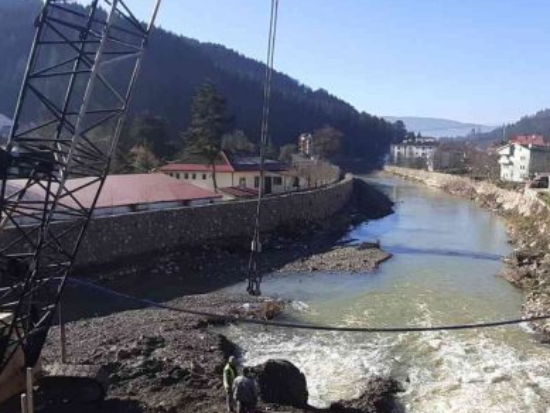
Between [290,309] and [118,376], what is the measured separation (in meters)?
8.29

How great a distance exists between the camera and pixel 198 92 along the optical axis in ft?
152

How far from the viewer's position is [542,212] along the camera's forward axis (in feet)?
115

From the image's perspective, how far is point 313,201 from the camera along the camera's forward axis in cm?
4118

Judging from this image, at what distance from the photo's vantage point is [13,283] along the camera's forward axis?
11.1 metres

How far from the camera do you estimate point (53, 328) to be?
1668cm

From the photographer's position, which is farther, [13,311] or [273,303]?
[273,303]

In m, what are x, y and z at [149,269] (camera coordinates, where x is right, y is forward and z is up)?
(-5.19, 25.25, -2.62)

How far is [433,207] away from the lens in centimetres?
5421

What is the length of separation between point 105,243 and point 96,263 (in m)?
1.04

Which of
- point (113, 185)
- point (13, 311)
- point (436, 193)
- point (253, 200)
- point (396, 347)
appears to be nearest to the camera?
point (13, 311)

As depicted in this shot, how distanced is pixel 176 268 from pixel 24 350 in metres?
15.3

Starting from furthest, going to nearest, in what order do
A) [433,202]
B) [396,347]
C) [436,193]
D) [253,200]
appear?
1. [436,193]
2. [433,202]
3. [253,200]
4. [396,347]

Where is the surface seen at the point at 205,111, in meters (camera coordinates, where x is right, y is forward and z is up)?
(-4.82, 42.75, 6.70)

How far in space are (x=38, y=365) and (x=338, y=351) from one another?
7014 mm

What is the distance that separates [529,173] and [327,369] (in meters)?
61.4

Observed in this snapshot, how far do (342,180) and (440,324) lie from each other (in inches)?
1725

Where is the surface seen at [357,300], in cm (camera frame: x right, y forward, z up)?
(286, 2069, -326)

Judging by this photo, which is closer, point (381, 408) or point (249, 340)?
point (381, 408)

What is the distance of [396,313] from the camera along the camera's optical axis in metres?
18.9

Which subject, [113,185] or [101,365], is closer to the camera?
[101,365]

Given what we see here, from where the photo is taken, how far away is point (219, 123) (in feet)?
139

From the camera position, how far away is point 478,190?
6187 centimetres
